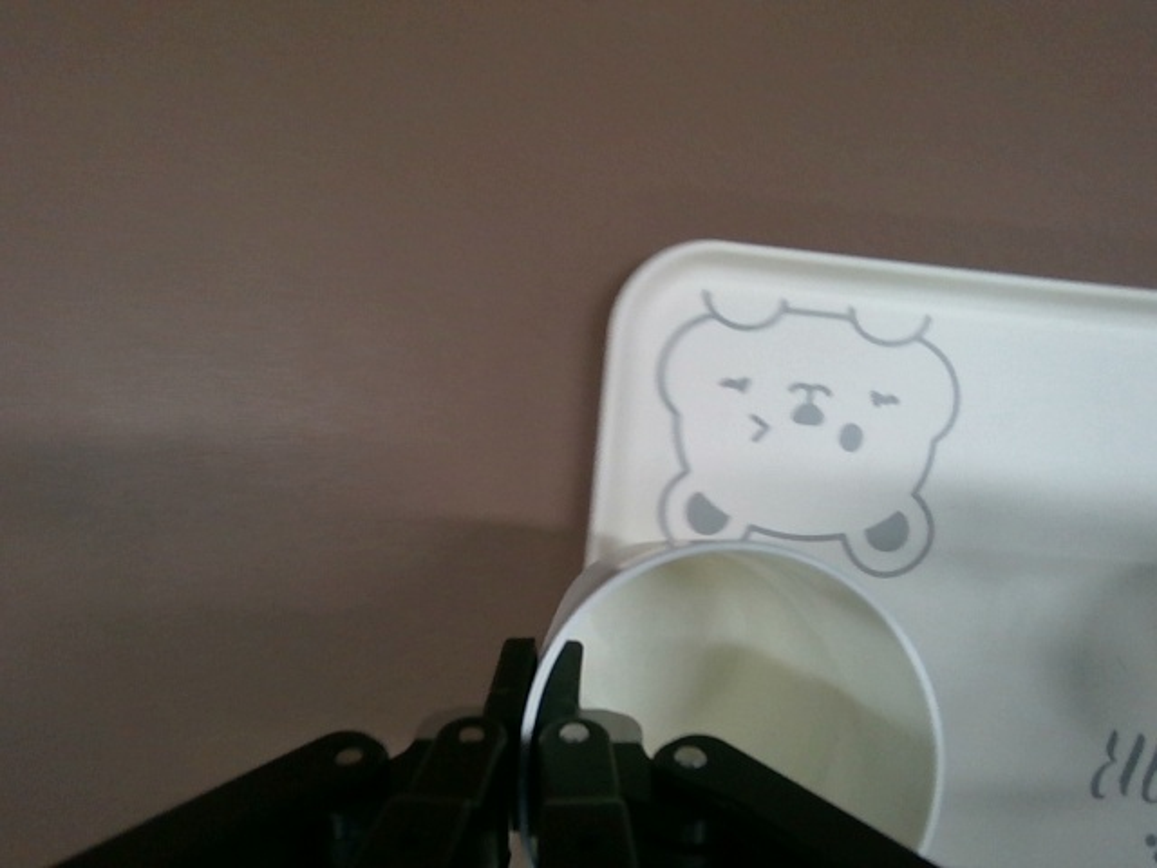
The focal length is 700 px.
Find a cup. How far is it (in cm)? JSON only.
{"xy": [742, 642], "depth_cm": 21.3}
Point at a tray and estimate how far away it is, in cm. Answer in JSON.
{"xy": [937, 433], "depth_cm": 23.8}
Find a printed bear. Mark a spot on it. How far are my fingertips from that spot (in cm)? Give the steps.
Where the fingertips would meet: at (540, 706), depth ≈ 16.4 cm
Printed bear: at (808, 416), depth ≈ 23.7 cm
Forward = object depth - fingertip depth = 23.7 - 16.4 = 7.3 cm
Right of the fingertips ≈ 8.6 cm
Down from the fingertips ≈ -7.1 cm
Distance = sqrt(forward^2 + right^2 + down^2) = sqrt(7.3^2 + 8.6^2 + (-7.1)^2) = 13.3 cm
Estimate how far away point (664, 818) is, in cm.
10.8
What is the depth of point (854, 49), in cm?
24.3
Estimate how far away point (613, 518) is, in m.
0.233
